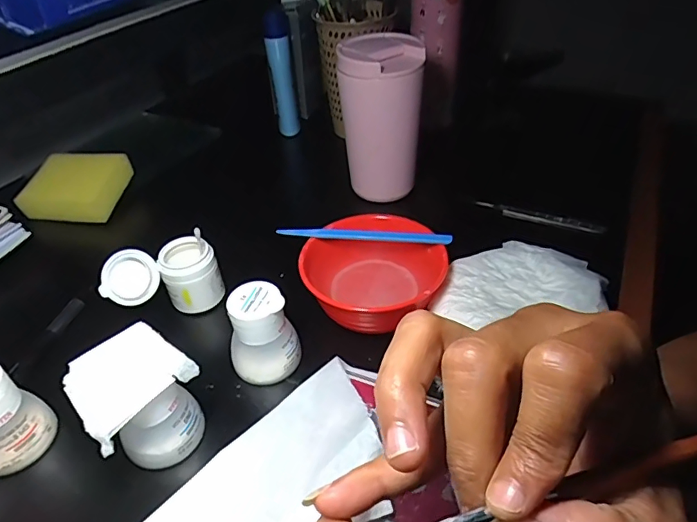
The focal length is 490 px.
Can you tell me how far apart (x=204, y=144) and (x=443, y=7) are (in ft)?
1.171

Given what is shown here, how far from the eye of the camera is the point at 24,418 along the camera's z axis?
0.310m

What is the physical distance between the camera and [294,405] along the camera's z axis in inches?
12.79

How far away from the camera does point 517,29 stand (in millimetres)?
732

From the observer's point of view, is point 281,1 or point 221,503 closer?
point 221,503

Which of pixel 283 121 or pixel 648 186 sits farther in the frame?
pixel 648 186

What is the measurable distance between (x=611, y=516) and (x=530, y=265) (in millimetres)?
258

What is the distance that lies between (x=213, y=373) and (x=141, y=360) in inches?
3.13

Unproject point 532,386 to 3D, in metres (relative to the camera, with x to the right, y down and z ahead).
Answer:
(0.053, 0.036, 0.140)

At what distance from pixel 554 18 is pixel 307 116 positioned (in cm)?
34.8

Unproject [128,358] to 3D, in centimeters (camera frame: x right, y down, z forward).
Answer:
(-13.1, 5.8, 29.3)

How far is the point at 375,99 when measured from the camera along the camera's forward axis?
1.456 ft

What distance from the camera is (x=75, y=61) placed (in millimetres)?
659

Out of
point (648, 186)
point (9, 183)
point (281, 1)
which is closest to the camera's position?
point (9, 183)

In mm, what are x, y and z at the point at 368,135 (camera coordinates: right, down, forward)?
(20, -122, 476)

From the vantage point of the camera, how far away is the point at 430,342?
163mm

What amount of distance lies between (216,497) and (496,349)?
21.4 cm

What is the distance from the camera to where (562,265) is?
1.202 feet

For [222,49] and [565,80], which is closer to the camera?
[565,80]

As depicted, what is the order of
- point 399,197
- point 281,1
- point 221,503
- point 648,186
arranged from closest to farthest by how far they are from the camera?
point 221,503, point 399,197, point 281,1, point 648,186

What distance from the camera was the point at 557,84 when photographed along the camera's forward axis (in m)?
0.746

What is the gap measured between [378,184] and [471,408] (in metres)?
0.383

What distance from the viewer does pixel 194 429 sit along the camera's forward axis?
1.025 ft
